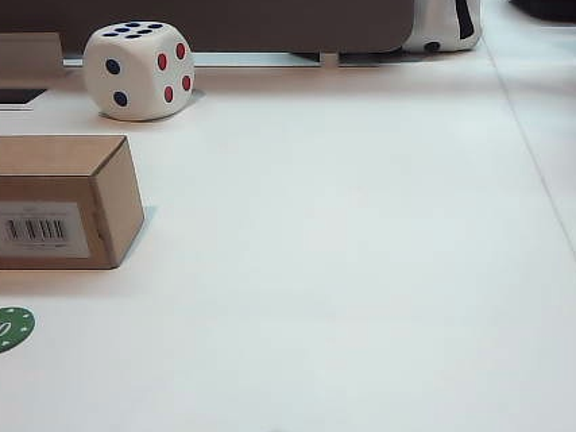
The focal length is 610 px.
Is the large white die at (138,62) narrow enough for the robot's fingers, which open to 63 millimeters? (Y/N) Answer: N
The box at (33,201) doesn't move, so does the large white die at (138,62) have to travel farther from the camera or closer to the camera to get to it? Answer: closer
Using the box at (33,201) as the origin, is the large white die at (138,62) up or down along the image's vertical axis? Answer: up
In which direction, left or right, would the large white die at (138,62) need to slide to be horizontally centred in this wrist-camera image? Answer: right
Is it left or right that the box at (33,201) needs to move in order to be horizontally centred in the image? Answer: right
